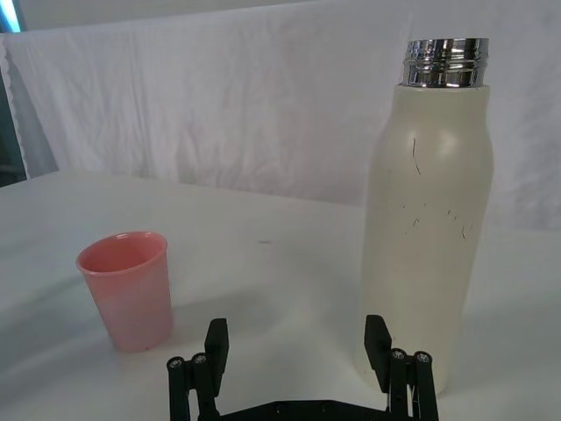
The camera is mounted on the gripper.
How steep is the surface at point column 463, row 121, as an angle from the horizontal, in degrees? 75
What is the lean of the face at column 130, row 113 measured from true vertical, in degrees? 2
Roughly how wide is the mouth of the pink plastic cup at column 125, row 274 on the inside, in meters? 0.06
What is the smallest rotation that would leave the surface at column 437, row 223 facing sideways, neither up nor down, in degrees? 2
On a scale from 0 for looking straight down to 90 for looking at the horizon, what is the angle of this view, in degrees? 67
